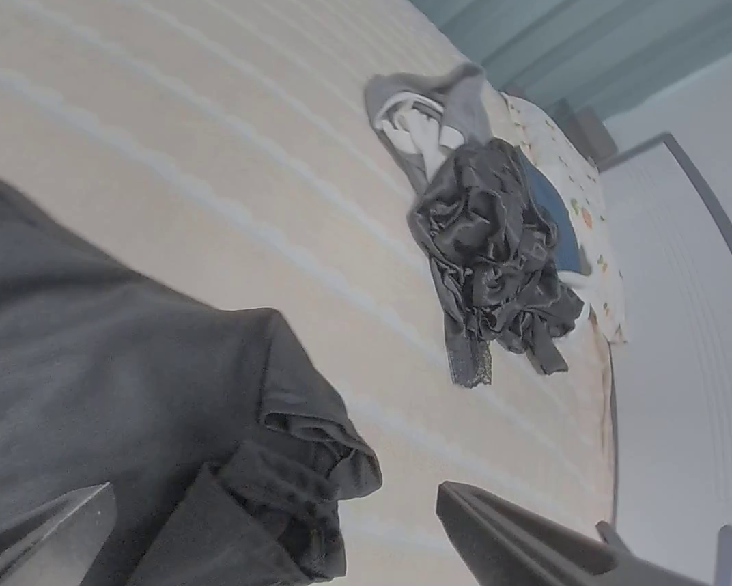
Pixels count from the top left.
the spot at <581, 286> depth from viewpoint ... 486 millimeters
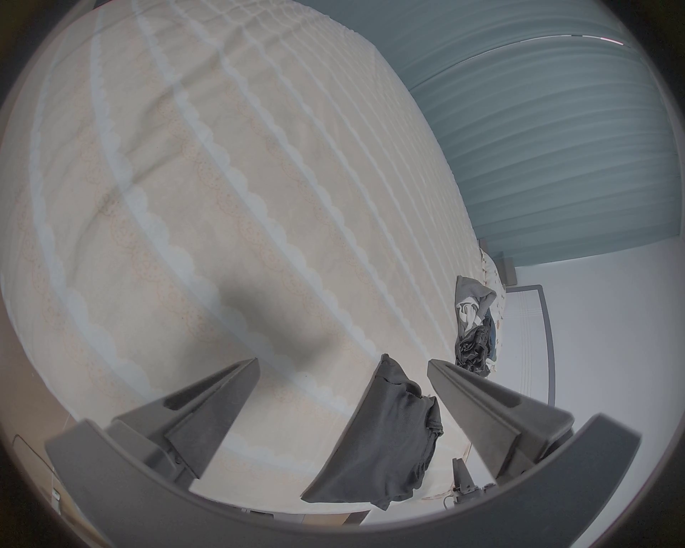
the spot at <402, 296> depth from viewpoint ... 283 millimeters
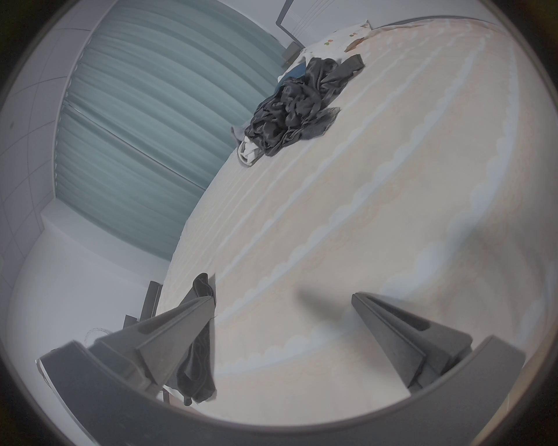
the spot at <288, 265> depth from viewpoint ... 148 millimeters
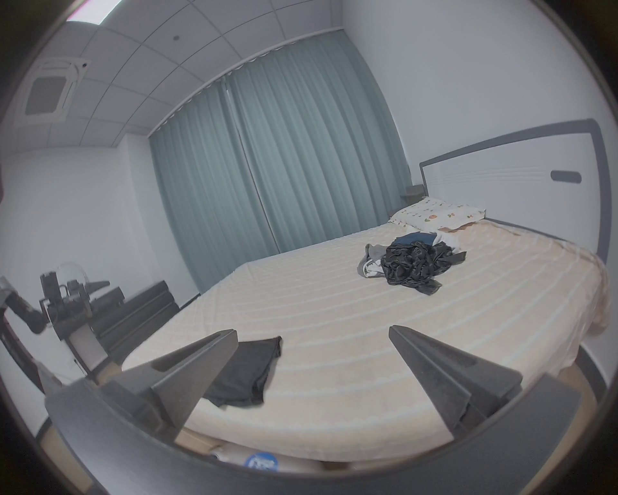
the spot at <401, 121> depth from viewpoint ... 1259 millimeters
